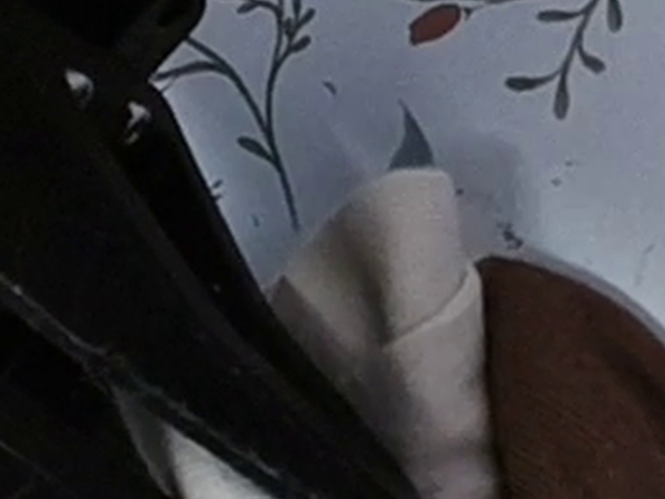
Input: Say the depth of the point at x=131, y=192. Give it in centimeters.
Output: 8.7 cm
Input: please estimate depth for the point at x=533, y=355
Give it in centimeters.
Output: 11.2 cm
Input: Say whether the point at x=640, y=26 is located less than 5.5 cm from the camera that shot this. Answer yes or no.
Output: no
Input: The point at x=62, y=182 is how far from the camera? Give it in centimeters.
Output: 8.1 cm
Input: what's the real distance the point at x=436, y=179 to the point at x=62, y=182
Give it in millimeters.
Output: 54 mm
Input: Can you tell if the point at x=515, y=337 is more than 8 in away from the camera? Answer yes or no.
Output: no
